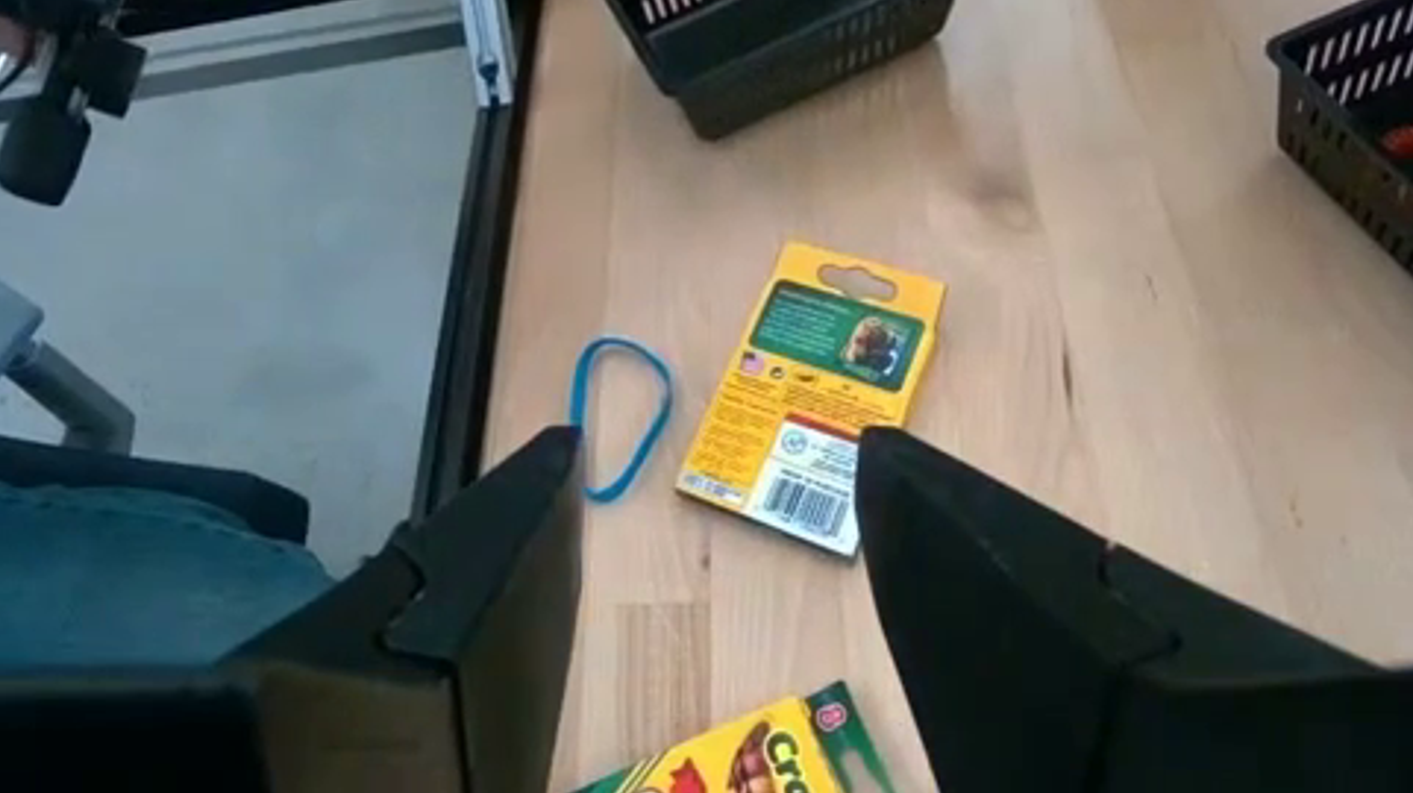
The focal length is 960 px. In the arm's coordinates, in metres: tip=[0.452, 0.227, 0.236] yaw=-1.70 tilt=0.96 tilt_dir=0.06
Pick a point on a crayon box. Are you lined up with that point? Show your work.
Crayon box: pixel (721, 785)
Going straight down, the gripper lands at: (866, 763)
Error right in the image ≈ -0.047 m
Error up in the image ≈ -0.006 m
Image right, in the arm's axes = (cos(yaw), sin(yaw)) = (cos(-1.70), sin(-1.70)) = (-0.129, -0.992)
Image up, in the arm's axes = (-sin(yaw), cos(yaw)) = (0.992, -0.129)
Move = error right × image right + error up × image up = -0.047 × (-0.129, -0.992) + (-0.006) × (0.992, -0.129) = (0.000, 0.047) m
Goal = tip + move = (0.452, 0.227) + (0.000, 0.047) = (0.452, 0.274) m
Distance to move = √(0.000² + 0.047²) = 0.047 m
Lined up (within 0.02 m)? 0.047 ≥ 0.02, so no
